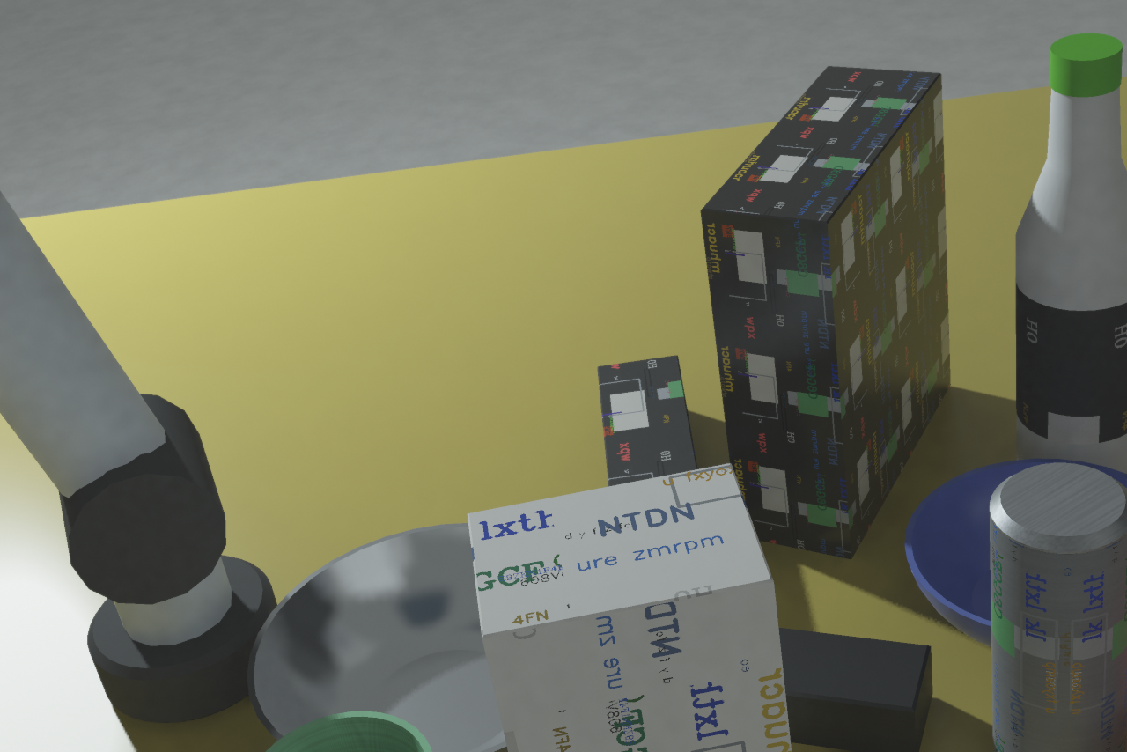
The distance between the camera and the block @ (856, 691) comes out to 70.5 centimeters.
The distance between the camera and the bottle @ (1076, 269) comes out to 75.7 centimeters.
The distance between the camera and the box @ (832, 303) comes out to 74.4 centimeters.
